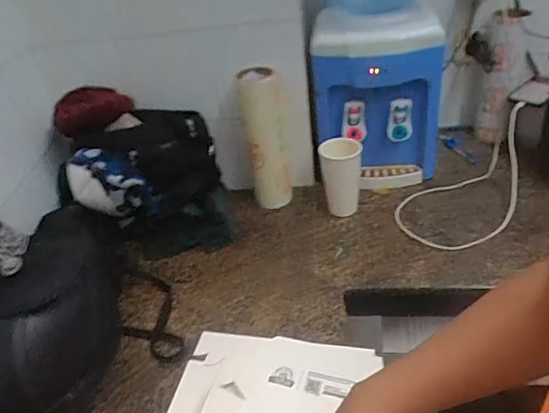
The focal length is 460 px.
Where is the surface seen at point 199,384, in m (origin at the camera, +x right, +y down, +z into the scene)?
(-0.112, 0.266, 0.687)

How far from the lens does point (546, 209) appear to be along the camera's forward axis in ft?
3.14

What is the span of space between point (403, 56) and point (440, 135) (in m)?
0.42

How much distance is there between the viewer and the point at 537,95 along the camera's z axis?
3.445ft

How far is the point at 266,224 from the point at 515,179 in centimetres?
56.6

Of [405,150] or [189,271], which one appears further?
[405,150]

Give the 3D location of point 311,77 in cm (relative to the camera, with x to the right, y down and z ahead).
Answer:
(8.0, -27.8, 98.9)

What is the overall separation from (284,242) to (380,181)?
0.926ft

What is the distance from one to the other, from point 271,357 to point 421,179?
0.59m

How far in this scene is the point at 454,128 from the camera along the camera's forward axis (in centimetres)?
123.1

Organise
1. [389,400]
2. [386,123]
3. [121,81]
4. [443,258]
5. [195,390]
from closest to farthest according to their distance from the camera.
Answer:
[389,400] → [195,390] → [443,258] → [386,123] → [121,81]

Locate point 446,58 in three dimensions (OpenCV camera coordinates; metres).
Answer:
(0.384, -0.329, 1.022)

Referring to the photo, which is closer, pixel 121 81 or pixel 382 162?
pixel 382 162

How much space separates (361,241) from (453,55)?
1.594 feet

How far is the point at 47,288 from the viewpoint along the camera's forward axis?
2.291 ft

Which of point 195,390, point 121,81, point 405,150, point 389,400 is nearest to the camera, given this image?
point 389,400

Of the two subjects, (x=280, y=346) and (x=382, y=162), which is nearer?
(x=280, y=346)

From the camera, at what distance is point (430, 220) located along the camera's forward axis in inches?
38.08

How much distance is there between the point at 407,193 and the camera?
3.425 ft

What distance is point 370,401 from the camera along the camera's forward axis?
0.46 m

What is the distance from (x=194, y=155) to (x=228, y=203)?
13.3 centimetres

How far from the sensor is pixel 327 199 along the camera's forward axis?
108.2 cm

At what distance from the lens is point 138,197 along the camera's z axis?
899 mm
